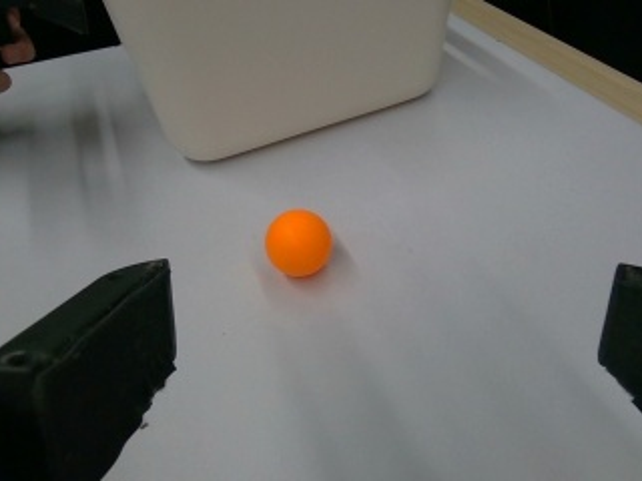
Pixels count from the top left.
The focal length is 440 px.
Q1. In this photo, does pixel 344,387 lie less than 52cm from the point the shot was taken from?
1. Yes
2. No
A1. 1

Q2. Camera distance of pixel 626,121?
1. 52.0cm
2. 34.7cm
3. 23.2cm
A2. 2

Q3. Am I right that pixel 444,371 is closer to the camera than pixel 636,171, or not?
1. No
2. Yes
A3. 2

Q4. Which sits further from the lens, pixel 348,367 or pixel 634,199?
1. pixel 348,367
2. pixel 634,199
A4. 2

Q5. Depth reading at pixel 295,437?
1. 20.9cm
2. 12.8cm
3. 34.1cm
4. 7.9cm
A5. 1

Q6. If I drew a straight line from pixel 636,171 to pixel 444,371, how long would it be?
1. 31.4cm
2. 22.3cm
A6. 2

